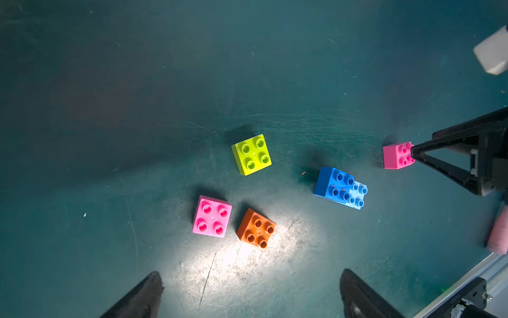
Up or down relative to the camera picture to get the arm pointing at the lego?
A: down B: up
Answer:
B
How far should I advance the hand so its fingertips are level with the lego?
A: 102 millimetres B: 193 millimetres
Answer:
A
